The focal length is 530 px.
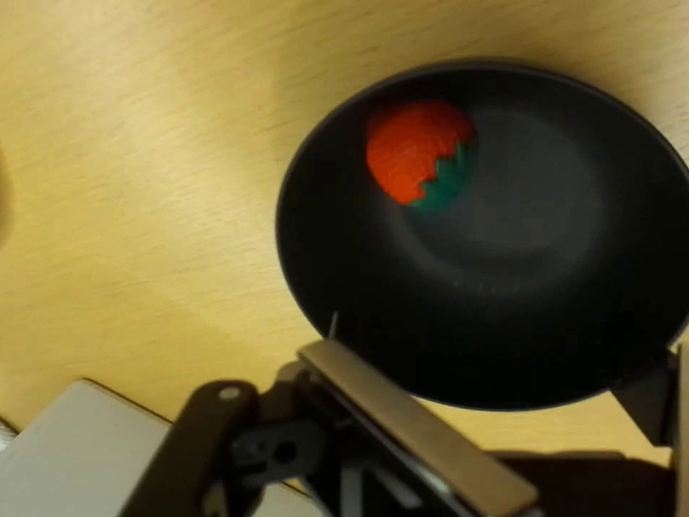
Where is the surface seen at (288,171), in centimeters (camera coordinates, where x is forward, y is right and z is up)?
(22.1, -2.3, 3.6)

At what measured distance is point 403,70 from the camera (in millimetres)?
243

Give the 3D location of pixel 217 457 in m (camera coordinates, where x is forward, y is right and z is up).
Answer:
(0.091, -0.021, -0.034)

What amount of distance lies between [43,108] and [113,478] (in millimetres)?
321

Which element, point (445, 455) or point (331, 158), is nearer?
point (445, 455)

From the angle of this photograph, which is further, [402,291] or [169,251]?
[169,251]

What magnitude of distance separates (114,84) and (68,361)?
318 mm

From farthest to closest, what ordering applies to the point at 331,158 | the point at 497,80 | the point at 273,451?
the point at 331,158 > the point at 497,80 > the point at 273,451

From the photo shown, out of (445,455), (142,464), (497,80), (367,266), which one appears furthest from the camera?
(142,464)

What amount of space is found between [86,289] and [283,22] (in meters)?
0.29

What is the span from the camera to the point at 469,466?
79 millimetres

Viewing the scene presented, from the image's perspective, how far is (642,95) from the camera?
215 mm

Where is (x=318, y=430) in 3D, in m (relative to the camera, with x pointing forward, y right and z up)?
(0.111, -0.005, -0.036)

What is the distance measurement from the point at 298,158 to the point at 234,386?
0.412 feet

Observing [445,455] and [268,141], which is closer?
[445,455]

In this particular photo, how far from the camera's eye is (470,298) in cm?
29.4

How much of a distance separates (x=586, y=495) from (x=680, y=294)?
0.15 m

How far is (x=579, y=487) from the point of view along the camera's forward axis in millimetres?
83

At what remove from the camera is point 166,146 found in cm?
31.7

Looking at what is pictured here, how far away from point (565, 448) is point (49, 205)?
404mm

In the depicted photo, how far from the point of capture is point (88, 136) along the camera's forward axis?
332 millimetres

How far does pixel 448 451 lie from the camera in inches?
3.30

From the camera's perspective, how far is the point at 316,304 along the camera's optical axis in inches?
10.56
